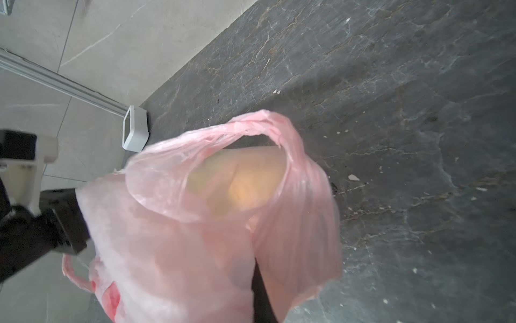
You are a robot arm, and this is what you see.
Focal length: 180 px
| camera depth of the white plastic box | 506 mm |
